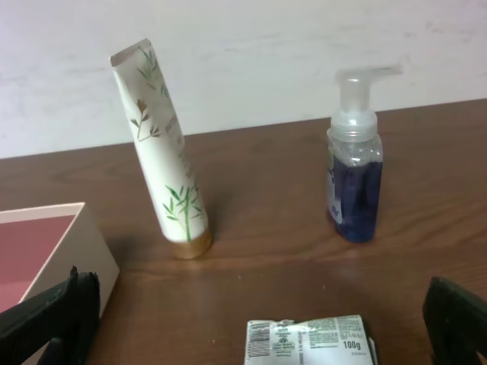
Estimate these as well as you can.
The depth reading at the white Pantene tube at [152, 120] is 26.9 cm.
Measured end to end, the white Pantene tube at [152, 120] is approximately 20.8 cm.
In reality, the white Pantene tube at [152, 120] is 4.2 cm wide.
